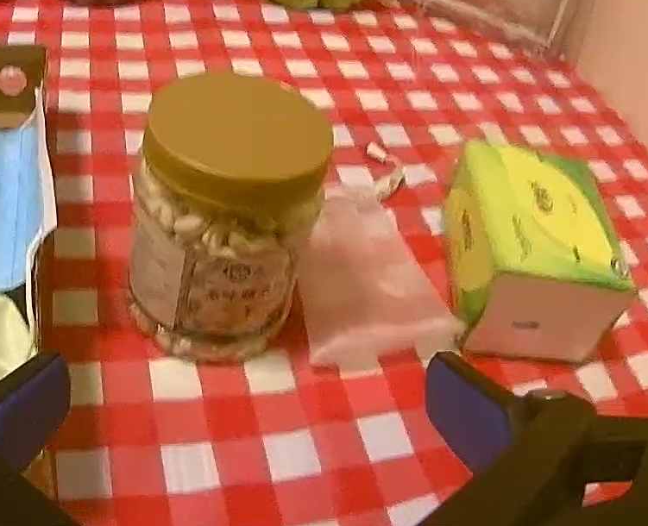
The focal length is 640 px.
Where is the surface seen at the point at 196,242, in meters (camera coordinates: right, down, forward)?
(-0.060, -0.009, 0.299)

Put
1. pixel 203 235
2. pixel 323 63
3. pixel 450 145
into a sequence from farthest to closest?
pixel 323 63, pixel 450 145, pixel 203 235

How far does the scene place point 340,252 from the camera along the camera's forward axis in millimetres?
430

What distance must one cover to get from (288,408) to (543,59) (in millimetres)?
581

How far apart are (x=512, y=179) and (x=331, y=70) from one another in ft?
0.890

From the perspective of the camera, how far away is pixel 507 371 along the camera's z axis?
0.398 meters

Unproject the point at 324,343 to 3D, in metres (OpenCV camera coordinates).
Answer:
(0.001, 0.046, 0.368)

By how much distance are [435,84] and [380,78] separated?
0.061m

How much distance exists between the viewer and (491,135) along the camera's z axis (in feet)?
1.933

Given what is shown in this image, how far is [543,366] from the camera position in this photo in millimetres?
407

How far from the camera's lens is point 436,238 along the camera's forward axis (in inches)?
18.65

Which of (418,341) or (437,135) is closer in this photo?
(418,341)

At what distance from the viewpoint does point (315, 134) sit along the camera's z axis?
1.013 feet

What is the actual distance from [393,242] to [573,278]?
0.452 feet

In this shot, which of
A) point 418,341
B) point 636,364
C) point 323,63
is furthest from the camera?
point 323,63

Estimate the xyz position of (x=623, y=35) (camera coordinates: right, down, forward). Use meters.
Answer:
(0.363, -0.258, 0.673)

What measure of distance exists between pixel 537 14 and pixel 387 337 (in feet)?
1.716

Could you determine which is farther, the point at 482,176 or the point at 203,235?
the point at 482,176

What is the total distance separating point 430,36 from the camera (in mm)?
711

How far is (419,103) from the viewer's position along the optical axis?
0.600 m

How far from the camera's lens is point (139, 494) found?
295 mm
